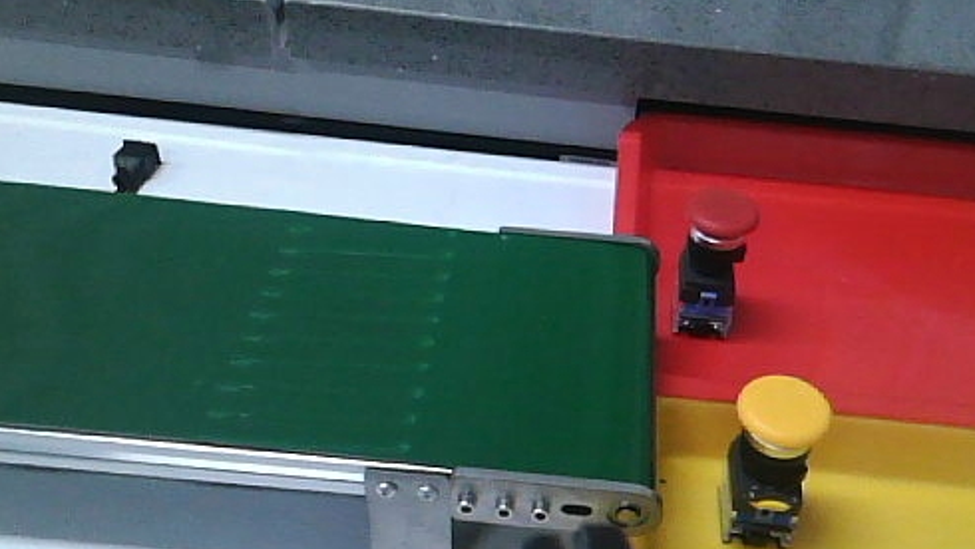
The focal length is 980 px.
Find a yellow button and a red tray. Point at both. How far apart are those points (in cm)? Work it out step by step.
Yellow button: pixel (784, 412), depth ≈ 39.2 cm
Red tray: pixel (944, 283), depth ≈ 57.9 cm
Difference across the image ≈ 14.9 cm
Depth difference = 57.9 - 39.2 = 18.7 cm
Distance = √(difference across the image² + depth difference²) = √(14.9² + 18.7²) = 23.9 cm
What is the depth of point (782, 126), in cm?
62.7
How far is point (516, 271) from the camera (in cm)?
45.7
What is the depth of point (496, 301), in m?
0.441
